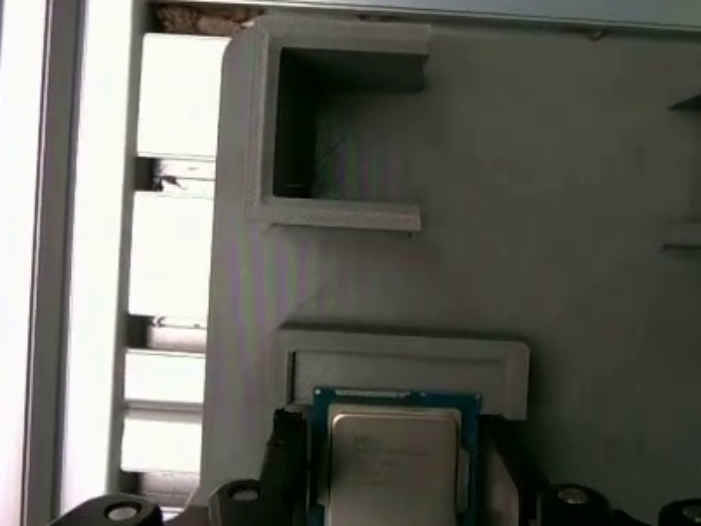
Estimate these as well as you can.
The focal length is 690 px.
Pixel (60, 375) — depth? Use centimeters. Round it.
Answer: approximately 18 centimeters
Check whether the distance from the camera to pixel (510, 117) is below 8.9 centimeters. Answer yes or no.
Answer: no
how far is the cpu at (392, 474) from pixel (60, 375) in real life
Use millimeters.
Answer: approximately 89 millimeters
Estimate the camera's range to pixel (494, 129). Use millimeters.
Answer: approximately 165 millimeters
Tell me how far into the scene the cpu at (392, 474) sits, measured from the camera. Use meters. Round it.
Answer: approximately 0.16 meters
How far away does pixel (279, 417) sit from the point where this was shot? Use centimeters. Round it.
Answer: approximately 16 centimeters
